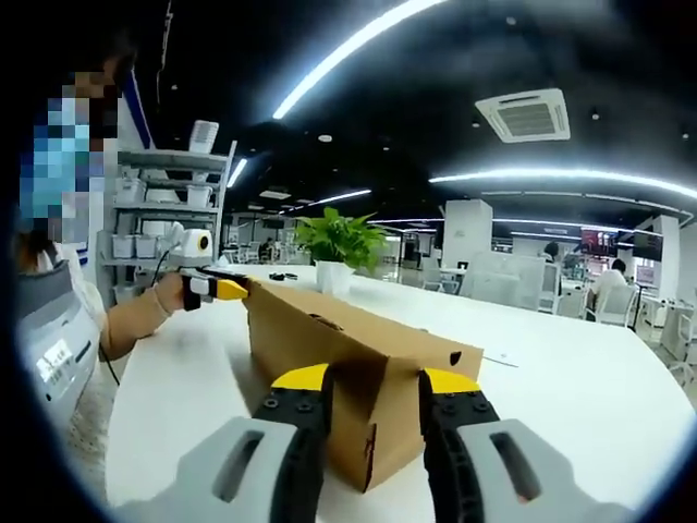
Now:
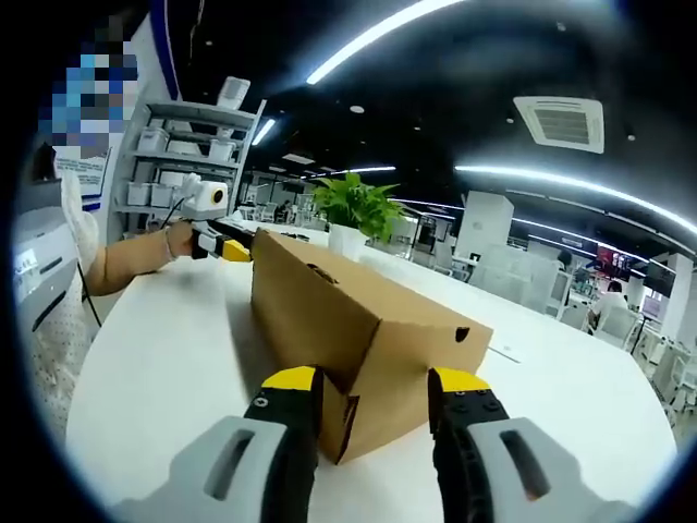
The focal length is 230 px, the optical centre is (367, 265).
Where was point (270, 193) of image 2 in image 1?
[251, 232]
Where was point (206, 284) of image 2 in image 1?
[204, 336]
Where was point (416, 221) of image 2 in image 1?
[399, 239]
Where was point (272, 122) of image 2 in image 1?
[245, 162]
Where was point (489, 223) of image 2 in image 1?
[471, 229]
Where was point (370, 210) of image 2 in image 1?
[353, 242]
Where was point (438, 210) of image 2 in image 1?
[419, 225]
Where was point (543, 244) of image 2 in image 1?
[528, 238]
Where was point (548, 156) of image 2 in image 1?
[518, 152]
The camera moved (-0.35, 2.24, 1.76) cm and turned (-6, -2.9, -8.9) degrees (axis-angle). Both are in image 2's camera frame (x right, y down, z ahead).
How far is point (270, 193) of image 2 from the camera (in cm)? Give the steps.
Match in image 1: (251, 232)
Lens distortion: too large to triangulate
Depth: about 530.9 cm
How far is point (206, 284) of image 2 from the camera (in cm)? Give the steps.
Match in image 1: (204, 336)
Lens distortion: too large to triangulate
Depth: about 33.9 cm
